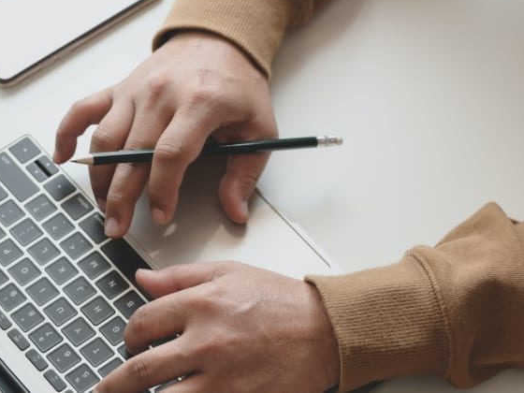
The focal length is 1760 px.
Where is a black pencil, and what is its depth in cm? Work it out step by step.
Position in the image: (215, 149)
Edge pixels: (73, 160), (342, 140)
Size in pixels = √((342 − 73)² + (160 − 140)²) = 270 px
Physical size ≈ 17.0 cm
Depth = focal length × physical size ÷ size in pixels = 1760 × 17.0 ÷ 270 = 110.8 cm
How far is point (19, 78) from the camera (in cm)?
116.8
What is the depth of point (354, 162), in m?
1.129
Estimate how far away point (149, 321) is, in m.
1.035
